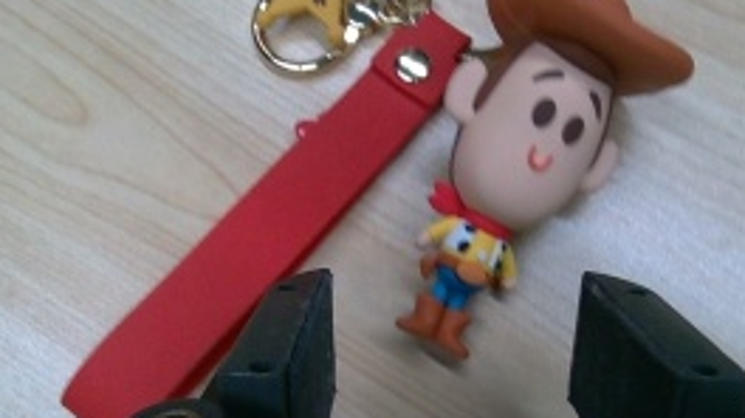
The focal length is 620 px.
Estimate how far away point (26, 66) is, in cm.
13.7
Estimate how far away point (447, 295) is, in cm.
11.9
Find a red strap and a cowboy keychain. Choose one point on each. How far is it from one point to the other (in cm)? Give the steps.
Red strap: pixel (167, 345), depth ≈ 11.4 cm
Cowboy keychain: pixel (579, 57), depth ≈ 10.7 cm
Difference across the image ≈ 9.0 cm
Depth difference = 11.4 - 10.7 = 0.7 cm
Straight-line distance = √(difference across the image² + depth difference²) = √(9.0² + 0.7²) = 9.0 cm
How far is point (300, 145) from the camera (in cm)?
12.5
